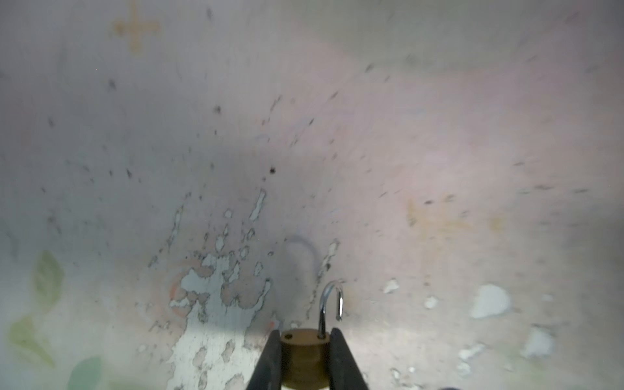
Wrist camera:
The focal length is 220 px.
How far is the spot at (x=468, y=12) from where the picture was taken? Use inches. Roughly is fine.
4 in
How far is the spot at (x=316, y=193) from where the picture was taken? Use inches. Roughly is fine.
5 in
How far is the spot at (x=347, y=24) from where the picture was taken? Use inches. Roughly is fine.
4 in
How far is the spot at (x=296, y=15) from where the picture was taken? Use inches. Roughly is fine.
4 in
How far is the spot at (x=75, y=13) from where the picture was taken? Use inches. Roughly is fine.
4 in
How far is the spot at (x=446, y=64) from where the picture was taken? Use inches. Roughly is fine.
4 in
